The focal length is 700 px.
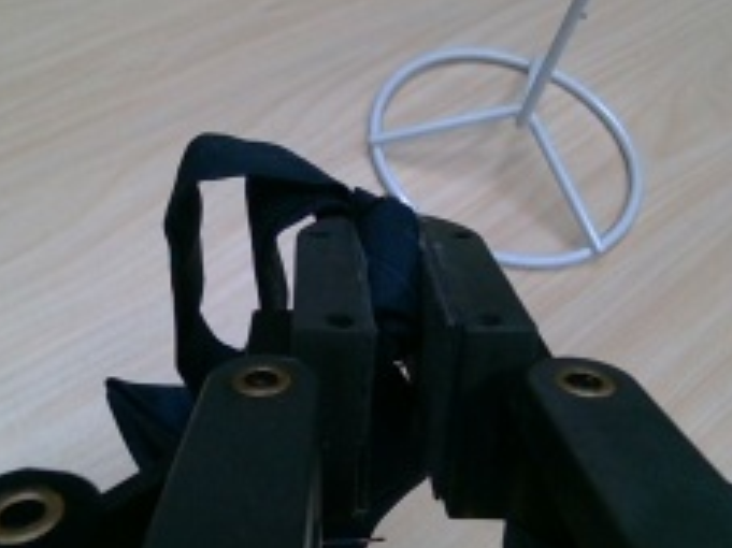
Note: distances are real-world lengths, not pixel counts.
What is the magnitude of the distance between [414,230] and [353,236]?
0.038ft

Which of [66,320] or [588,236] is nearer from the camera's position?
[66,320]

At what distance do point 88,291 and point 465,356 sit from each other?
226mm

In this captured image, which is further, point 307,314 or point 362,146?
point 362,146

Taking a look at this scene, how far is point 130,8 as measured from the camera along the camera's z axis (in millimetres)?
360

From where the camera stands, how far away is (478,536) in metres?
0.251

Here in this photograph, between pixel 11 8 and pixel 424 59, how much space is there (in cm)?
21.2

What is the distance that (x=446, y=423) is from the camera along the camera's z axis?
0.085m

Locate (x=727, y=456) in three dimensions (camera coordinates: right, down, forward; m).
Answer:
(0.145, 0.073, 0.286)

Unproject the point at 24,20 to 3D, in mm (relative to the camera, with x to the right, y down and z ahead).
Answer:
(-171, -127, 342)

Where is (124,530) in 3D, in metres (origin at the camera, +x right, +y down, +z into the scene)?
(-0.024, 0.025, 0.067)

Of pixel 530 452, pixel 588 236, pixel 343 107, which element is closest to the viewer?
pixel 530 452

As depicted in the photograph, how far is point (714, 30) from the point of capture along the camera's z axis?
1.429ft

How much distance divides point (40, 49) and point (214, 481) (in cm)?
33.5

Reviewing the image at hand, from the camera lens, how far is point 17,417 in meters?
0.242

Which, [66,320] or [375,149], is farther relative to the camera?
[375,149]

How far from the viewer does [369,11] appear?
38.9 cm

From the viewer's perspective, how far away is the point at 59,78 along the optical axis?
0.327m

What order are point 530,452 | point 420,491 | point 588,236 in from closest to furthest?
1. point 530,452
2. point 420,491
3. point 588,236

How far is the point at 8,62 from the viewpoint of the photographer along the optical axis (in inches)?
12.86

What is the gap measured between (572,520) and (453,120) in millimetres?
283

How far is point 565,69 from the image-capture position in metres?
0.393
